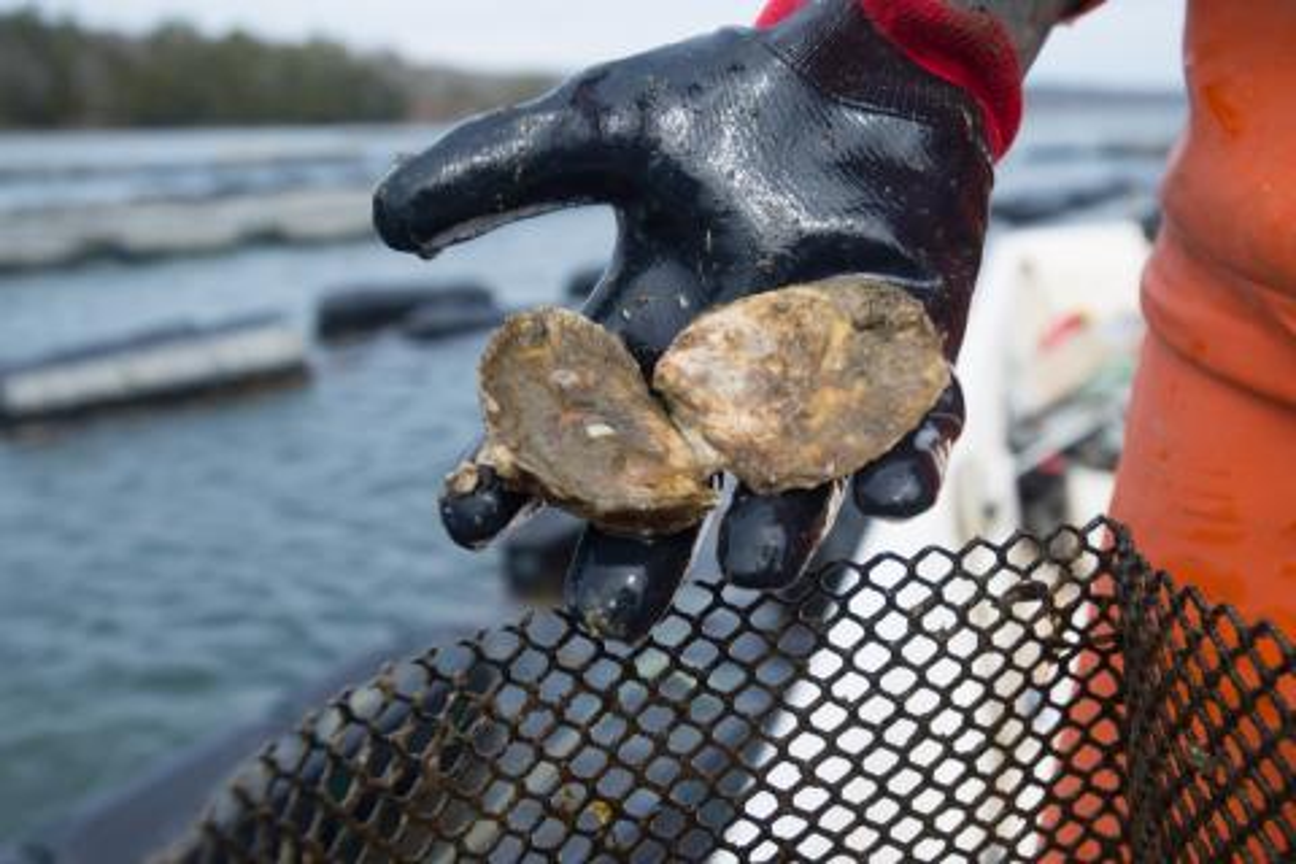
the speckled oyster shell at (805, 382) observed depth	484 mm
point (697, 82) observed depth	500 mm
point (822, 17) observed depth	504 mm
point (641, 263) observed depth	517 mm
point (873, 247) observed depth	501 mm
